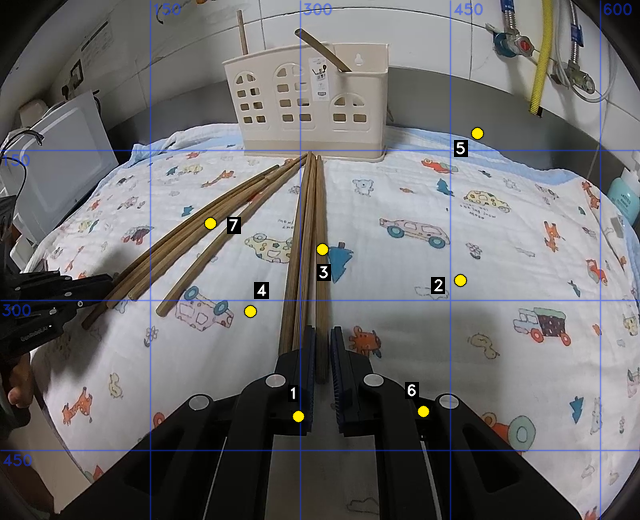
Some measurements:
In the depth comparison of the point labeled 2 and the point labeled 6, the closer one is the point labeled 6.
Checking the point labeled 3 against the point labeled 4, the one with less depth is the point labeled 4.
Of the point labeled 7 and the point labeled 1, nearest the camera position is the point labeled 1.
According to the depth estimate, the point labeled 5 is 0.286 m from the camera.
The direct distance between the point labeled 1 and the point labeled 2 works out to 0.134 m.
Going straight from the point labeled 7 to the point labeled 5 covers 0.401 m.
